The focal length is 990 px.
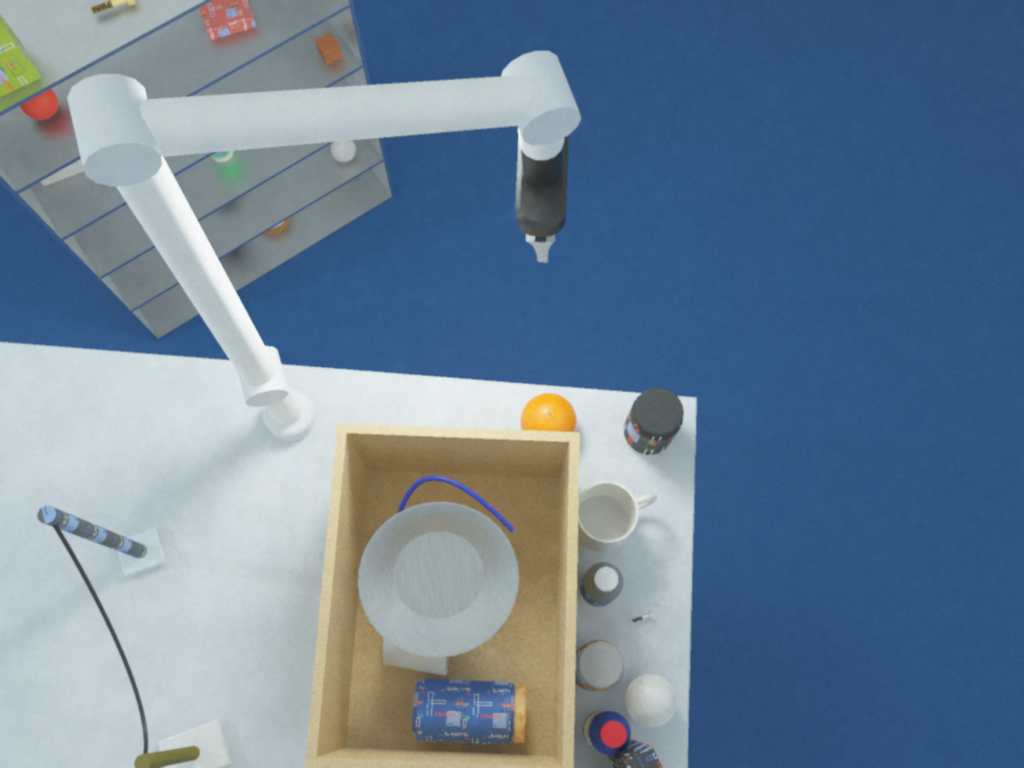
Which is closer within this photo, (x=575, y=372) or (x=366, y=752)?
(x=366, y=752)

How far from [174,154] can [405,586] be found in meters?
0.664

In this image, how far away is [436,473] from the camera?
142.6cm

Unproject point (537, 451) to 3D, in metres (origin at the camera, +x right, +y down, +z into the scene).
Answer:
(0.033, 0.087, 1.274)

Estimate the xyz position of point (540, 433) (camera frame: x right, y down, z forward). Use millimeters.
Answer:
(35, 61, 1221)

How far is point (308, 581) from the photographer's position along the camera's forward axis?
4.532 feet

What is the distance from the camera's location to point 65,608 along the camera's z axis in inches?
53.82

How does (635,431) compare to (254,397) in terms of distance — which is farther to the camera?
(635,431)

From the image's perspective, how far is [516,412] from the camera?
4.782 ft

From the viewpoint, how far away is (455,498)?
1415 millimetres

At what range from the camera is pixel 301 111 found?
0.764 meters

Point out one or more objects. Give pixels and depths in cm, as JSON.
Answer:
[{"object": "mug", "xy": [608, 515], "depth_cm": 140.9}, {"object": "jar", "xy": [469, 711], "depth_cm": 125.5}]

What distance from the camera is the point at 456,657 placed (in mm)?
1350

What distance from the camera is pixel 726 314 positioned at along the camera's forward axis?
2358mm

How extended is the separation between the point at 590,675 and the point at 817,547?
1141 millimetres

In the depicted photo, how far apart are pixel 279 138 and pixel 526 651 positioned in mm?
833

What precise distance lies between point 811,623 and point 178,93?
1652 millimetres

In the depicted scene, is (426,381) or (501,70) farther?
(501,70)
